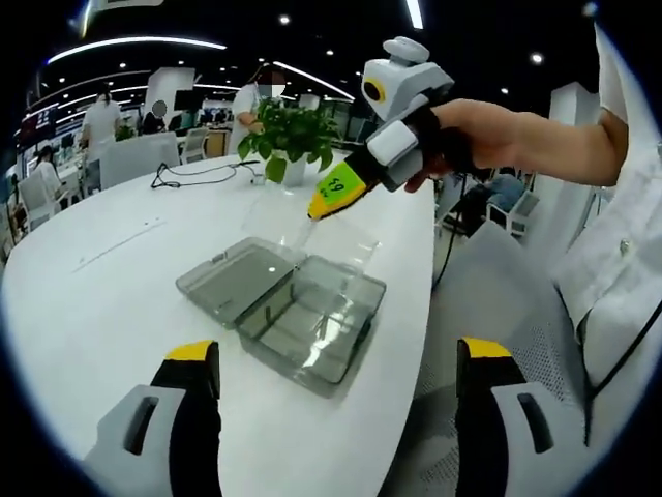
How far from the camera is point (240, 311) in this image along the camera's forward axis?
8.54 inches

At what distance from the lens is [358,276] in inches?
11.39

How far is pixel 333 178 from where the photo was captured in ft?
0.49

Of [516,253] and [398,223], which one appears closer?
[516,253]

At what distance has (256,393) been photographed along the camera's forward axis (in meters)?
0.17

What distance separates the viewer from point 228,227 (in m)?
0.42

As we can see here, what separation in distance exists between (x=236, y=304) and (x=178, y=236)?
0.847 feet

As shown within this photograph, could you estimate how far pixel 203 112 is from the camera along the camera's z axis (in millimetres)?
3675

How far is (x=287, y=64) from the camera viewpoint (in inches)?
140.11

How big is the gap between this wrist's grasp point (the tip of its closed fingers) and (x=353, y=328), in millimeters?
154

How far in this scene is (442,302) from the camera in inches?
12.87

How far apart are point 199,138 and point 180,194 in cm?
242.6

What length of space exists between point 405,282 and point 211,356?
0.34 m

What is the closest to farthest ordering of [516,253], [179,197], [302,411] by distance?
[302,411], [516,253], [179,197]

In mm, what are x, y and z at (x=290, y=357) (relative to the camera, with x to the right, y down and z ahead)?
(-49, 119, 211)

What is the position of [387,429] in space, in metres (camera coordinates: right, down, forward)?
(0.050, 0.176, 0.152)

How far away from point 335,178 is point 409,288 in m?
0.27

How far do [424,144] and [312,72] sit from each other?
547.4cm

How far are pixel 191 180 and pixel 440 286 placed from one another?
84.8cm

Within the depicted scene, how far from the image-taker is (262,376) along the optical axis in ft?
0.60

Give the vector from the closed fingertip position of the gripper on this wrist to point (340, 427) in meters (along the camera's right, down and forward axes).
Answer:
(0.001, 0.108, 0.036)

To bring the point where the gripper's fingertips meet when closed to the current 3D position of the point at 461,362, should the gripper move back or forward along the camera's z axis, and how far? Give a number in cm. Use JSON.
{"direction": "back", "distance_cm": 3.4}

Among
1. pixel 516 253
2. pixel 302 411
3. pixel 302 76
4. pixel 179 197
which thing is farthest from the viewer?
pixel 302 76

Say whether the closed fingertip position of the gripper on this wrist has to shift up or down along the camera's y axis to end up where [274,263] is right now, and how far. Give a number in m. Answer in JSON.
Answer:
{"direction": "up", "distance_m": 0.035}

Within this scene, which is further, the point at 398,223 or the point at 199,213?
the point at 398,223

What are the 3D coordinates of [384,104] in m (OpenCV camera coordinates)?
(0.046, -0.136, 0.171)

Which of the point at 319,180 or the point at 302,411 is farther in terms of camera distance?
the point at 319,180
